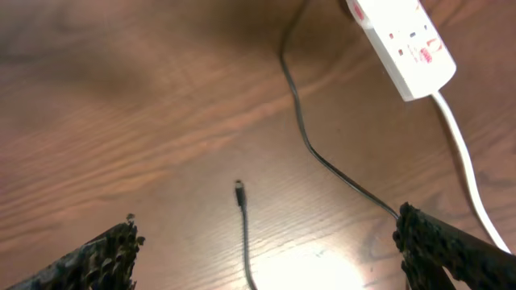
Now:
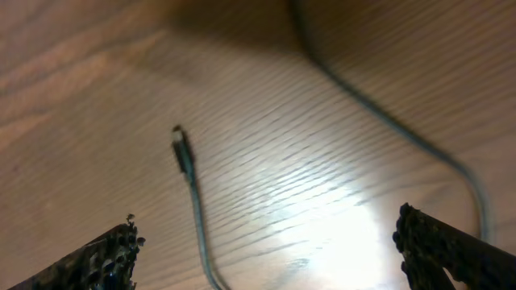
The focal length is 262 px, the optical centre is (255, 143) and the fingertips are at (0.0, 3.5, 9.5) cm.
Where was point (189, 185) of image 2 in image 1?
[241, 214]
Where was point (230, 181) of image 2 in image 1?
[264, 213]
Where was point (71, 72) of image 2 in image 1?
[187, 149]
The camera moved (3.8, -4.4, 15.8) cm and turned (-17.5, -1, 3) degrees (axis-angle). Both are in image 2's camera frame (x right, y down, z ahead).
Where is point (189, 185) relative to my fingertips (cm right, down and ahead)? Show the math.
Same point in image 1: (241, 214)
Lens distortion: small
Corrected for the turn = (241, 214) rotated by (17.5, 1, -3) degrees = (248, 133)
Parallax in x = 248 - 189 = 59 px
Pixels from centre = 248 - 255 = -7 px
Depth = (focal length * move right - pixels from centre * move ahead) / parallax = (262 * 3.8 - (-7) * 15.8) / 59 = (995.6 - (-110.6)) / 59 = 1106.2 / 59 = 18.7 cm
Right of the camera = (x - centre x) * depth / focal length = (189 - 255) * 18.7 / 262 = -4.7 cm
Down from the camera = (y - centre y) * depth / focal length = (185 - 143) * 18.7 / 262 = 3.0 cm
Offset = (right, down, depth) - fingertips = (-4.7, 3.0, 18.7) - (0.0, 3.5, 9.5) = (-4.7, -0.5, 9.2) cm
Between the fingers? no
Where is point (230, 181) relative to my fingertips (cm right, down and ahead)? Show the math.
Same point in image 1: (264, 213)
Lens distortion: small
Corrected for the turn = (264, 213) rotated by (17.5, 1, -3) degrees = (270, 131)
Parallax in y = 131 - 181 = -50 px
Pixels from centre = 131 - 143 = -12 px
Depth = (focal length * move down - pixels from centre * move ahead) / parallax = (262 * (-4.4) - (-12) * 15.8) / (-50) = (-1152.8 - (-189.6)) / (-50) = -963.2 / (-50) = 19.3 cm
Right of the camera = (x - centre x) * depth / focal length = (230 - 255) * 19.3 / 262 = -1.8 cm
Down from the camera = (y - centre y) * depth / focal length = (181 - 143) * 19.3 / 262 = 2.8 cm
Offset = (right, down, depth) - fingertips = (-1.8, 2.8, 19.3) - (0.0, 3.5, 9.5) = (-1.8, -0.7, 9.8) cm
Between the fingers? no
